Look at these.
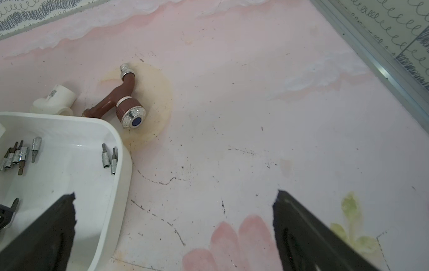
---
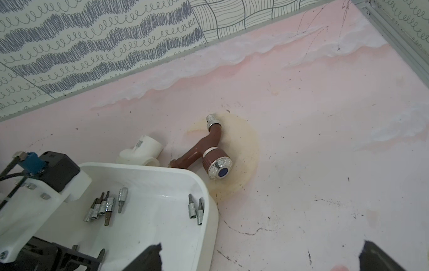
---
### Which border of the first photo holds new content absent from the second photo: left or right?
right

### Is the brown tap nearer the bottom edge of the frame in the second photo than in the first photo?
yes

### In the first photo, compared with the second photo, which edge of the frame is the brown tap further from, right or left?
right

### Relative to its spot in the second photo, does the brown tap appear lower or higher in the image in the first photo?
higher

